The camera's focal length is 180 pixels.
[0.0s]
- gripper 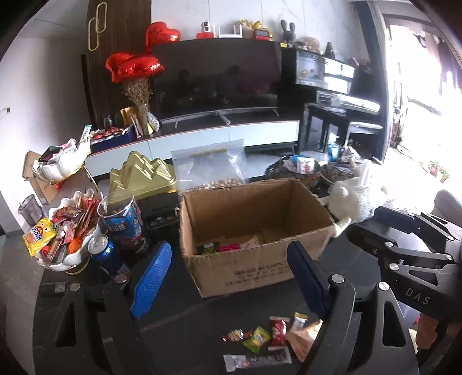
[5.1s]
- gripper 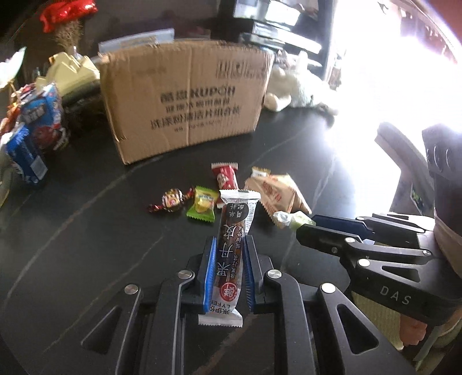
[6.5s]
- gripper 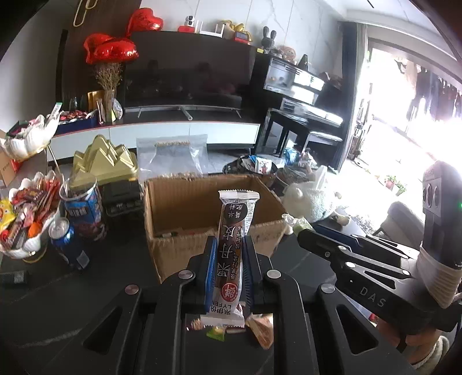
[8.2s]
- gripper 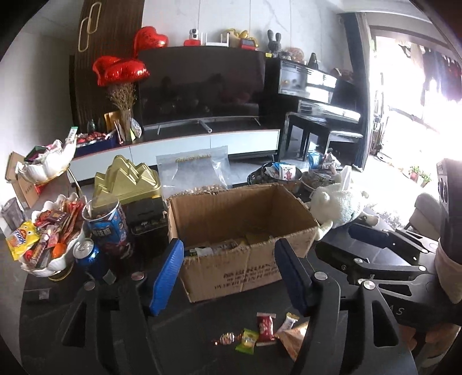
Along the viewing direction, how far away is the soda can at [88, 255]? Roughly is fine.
The image puts the soda can at [88, 255] at a depth of 0.24 m.

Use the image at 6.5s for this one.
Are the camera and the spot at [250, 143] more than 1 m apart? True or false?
True

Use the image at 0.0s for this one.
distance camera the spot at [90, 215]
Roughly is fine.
Seen from the camera, the spot at [90, 215] lies at a depth of 0.32 m.

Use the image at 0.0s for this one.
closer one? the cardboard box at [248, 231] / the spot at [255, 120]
Out of the cardboard box at [248, 231] and the spot at [255, 120], closest to the camera is the cardboard box at [248, 231].

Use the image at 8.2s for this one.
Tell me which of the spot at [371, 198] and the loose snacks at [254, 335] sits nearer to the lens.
Between the loose snacks at [254, 335] and the spot at [371, 198], the nearer to the camera turns out to be the loose snacks at [254, 335].

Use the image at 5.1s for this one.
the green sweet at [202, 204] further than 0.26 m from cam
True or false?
False

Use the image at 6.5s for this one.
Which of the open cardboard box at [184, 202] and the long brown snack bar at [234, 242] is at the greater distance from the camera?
Of the open cardboard box at [184, 202] and the long brown snack bar at [234, 242], the camera is farther from the open cardboard box.

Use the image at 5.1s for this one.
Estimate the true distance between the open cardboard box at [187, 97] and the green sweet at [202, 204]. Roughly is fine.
The segment joining the open cardboard box at [187, 97] and the green sweet at [202, 204] has a length of 0.14 m.

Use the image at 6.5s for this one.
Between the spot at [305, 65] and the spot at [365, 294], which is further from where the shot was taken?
Between the spot at [365, 294] and the spot at [305, 65], the object deeper in the scene is the spot at [305, 65].

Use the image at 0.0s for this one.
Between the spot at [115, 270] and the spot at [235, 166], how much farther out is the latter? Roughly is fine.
The front-to-back separation from the spot at [115, 270] back to the spot at [235, 166] is 0.22 m.

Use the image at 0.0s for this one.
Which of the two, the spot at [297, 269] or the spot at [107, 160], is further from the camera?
As for the spot at [297, 269] and the spot at [107, 160], the farther away is the spot at [107, 160].

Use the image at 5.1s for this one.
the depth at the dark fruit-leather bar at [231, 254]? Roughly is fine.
The dark fruit-leather bar at [231, 254] sits 0.12 m from the camera.

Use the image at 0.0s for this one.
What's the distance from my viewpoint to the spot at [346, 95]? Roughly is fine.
The image puts the spot at [346, 95] at a depth of 1.21 m.

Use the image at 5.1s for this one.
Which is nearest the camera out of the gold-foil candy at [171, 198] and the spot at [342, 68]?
From the camera's viewpoint, the closer of the gold-foil candy at [171, 198] and the spot at [342, 68] is the gold-foil candy at [171, 198].

